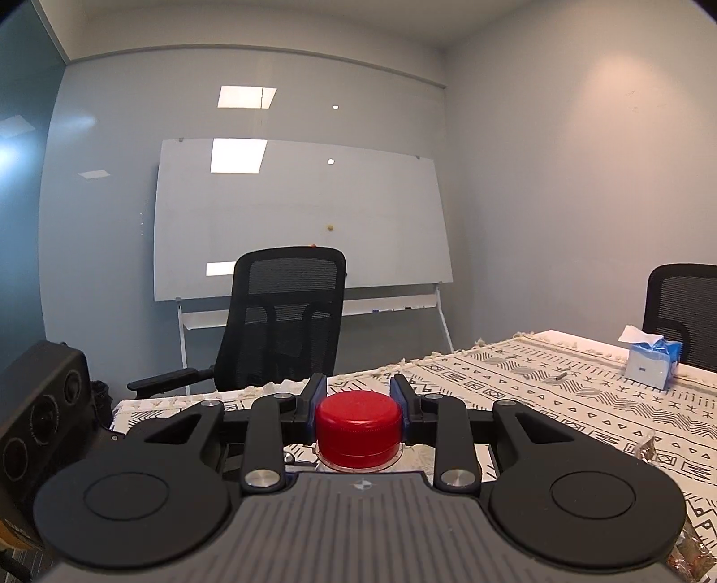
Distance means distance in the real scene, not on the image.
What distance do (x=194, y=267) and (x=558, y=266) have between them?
2.194 meters

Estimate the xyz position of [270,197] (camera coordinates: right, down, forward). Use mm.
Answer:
(-537, -686, 1923)

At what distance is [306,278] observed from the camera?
1078 mm

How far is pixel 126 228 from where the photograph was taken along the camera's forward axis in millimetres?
1614

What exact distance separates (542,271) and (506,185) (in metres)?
0.699

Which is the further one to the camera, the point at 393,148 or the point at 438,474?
the point at 393,148

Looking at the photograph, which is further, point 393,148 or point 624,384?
point 393,148

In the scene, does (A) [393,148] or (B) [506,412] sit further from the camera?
(A) [393,148]

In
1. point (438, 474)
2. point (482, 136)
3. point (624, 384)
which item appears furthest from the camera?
point (482, 136)

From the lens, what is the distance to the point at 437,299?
235.5 cm

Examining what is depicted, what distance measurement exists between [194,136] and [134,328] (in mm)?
1267

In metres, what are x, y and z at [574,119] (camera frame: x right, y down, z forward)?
(1.399, -1.220, 1.546)

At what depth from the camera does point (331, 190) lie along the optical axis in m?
2.094

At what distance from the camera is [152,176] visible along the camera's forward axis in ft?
5.449

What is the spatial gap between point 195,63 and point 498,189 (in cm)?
243.7

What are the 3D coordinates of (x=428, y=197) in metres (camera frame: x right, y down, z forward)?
(0.545, -0.852, 2.419)

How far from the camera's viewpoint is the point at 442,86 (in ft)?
8.498

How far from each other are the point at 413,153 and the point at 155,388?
2.439m

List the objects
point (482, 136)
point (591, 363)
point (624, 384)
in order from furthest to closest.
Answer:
point (482, 136) → point (591, 363) → point (624, 384)

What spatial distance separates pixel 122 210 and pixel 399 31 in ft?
9.205

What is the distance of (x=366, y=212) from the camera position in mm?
2194

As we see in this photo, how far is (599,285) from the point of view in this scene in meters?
1.556

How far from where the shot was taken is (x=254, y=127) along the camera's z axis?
192.5cm
